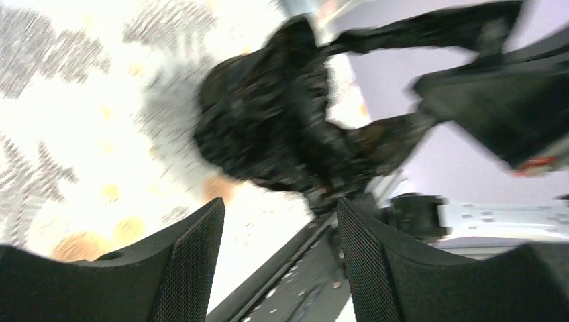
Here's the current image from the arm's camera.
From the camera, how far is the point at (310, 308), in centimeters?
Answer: 41.0 centimeters
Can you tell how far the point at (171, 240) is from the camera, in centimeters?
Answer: 8.8 centimeters
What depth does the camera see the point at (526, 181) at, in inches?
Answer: 25.0 inches
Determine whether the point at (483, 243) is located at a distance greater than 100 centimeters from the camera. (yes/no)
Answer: no
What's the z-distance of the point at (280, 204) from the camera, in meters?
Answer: 0.420 meters
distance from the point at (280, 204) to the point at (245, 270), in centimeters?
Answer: 10.7 centimeters
